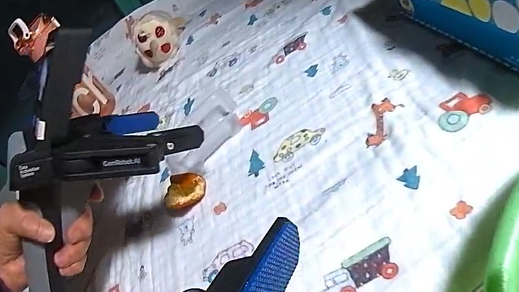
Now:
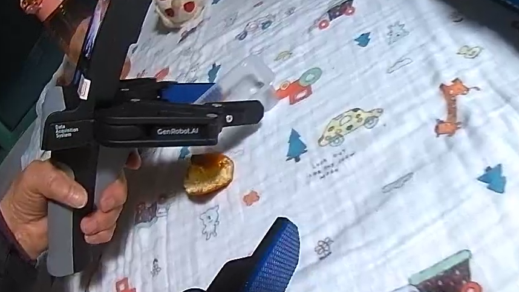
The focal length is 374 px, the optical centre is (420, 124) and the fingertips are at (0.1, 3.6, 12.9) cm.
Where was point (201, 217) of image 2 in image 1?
[180, 228]
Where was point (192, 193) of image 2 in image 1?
[172, 208]
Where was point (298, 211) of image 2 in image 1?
[256, 216]
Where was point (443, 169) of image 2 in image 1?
[370, 173]
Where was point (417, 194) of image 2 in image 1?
[349, 195]
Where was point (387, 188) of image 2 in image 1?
[326, 192]
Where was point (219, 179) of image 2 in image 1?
[194, 195]
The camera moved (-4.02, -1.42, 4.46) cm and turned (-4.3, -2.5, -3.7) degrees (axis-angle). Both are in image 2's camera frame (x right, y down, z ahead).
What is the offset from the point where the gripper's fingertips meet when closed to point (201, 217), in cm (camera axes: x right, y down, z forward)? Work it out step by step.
Match in image 1: (180, 228)
Lens distortion: too large to triangulate
Estimated depth ≈ 24.8 cm
Right of the camera ≈ -17.0 cm
Down from the camera ≈ 7.3 cm
Offset = (right, down, depth) - fingertips = (-17.0, 7.3, 24.8) - (0.1, 3.6, 12.9) = (-17.1, 3.7, 11.9) cm
Between the fingers? no
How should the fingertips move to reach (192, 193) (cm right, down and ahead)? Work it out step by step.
Match in image 1: (172, 208)
Lens distortion: too large to triangulate
Estimated depth ≈ 24.8 cm
Right of the camera ≈ -17.7 cm
Down from the camera ≈ 5.3 cm
Offset = (right, down, depth) - fingertips = (-17.7, 5.3, 24.8) - (0.1, 3.6, 12.9) = (-17.8, 1.7, 11.9) cm
Between the fingers? no
